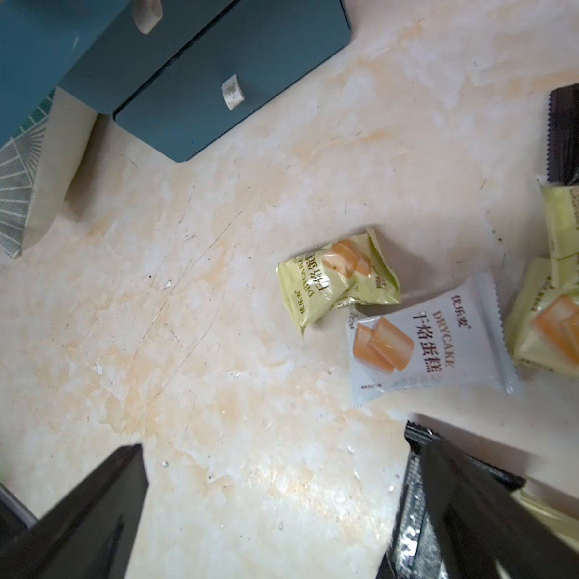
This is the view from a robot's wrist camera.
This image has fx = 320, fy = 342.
Project the fingertip-to-yellow packet seen at (339, 276) vector onto the approach axis: how long is it?
(a) 170 millimetres
(b) 112 millimetres
Answer: (b) 112 millimetres
Tell me the gap between the fingertips and the white packet seen at (435, 342).
(a) 113 millimetres
(b) 16 millimetres
(c) 60 millimetres
(d) 31 millimetres
Answer: (a) 113 millimetres
Please report the left/right offset of the yellow packet seen at (339, 276) from the gripper.
(a) 34 millimetres left
(b) 34 millimetres right
Answer: (b) 34 millimetres right
Aligning with the drawer seen at (268, 41). Lateral correction? Vertical correction?
(a) 10 millimetres left, 130 millimetres down
(b) 10 millimetres left, 130 millimetres up
Answer: (b) 10 millimetres left, 130 millimetres up
